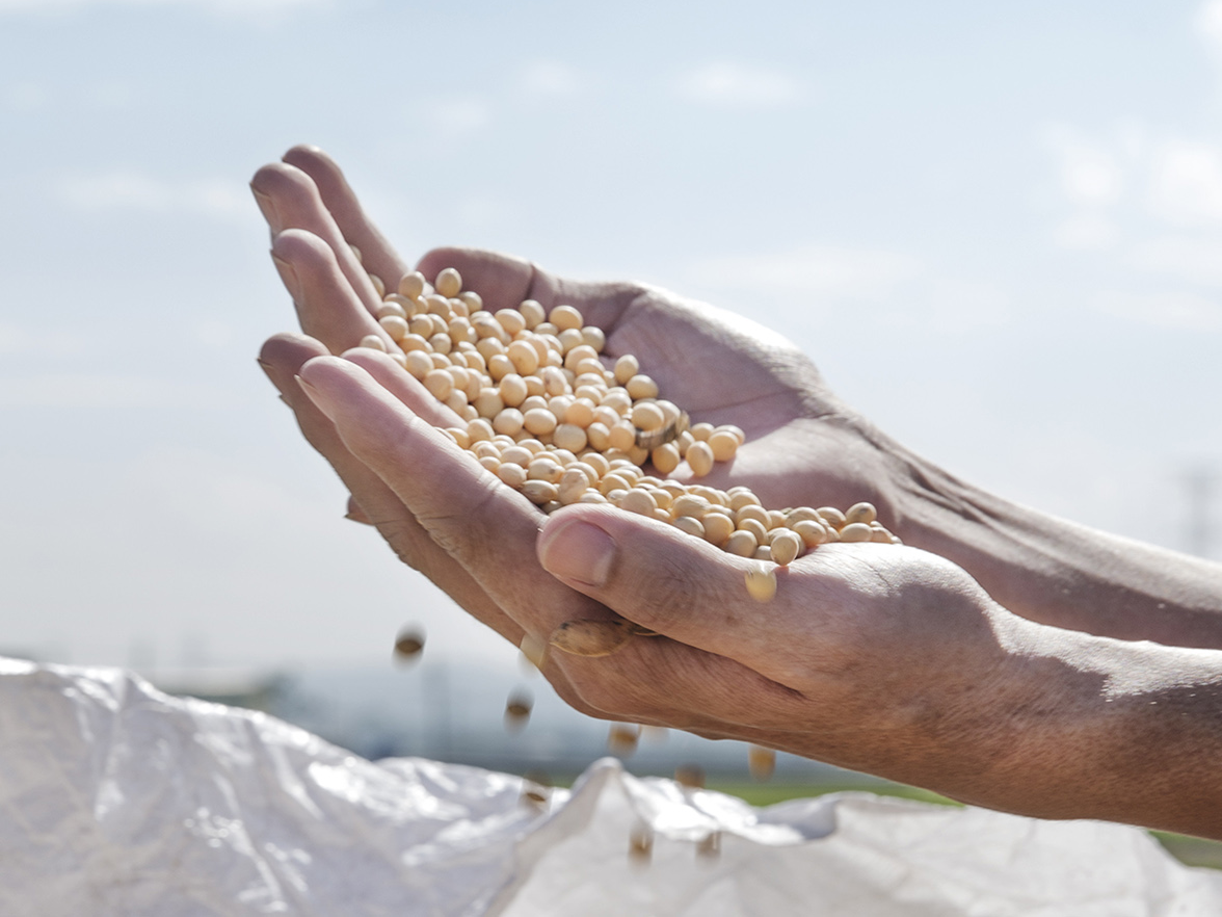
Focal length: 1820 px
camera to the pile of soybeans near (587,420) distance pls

0.421 meters

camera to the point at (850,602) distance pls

0.312 meters

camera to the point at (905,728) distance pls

0.324 meters

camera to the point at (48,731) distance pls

0.463 meters

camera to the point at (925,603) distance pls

0.318 meters

